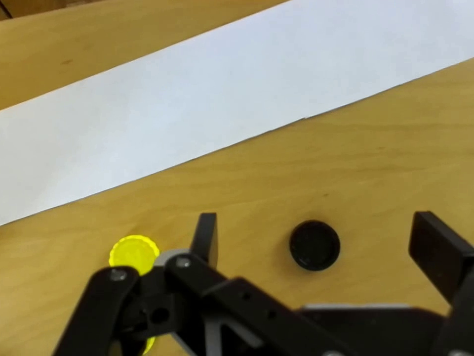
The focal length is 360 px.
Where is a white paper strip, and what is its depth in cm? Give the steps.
Location: (207, 99)
Opposite edges: (212, 30), (250, 137)
Apparent span = √((250 - 212)² + (137 - 30)²) = 114 px
Physical span ≈ 7.4 cm
Distance = focal length · physical span / apparent span = 360 · 7.4 / 114 = 23.4 cm
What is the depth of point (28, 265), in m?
0.241
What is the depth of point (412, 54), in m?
0.229
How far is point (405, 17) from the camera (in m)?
0.229
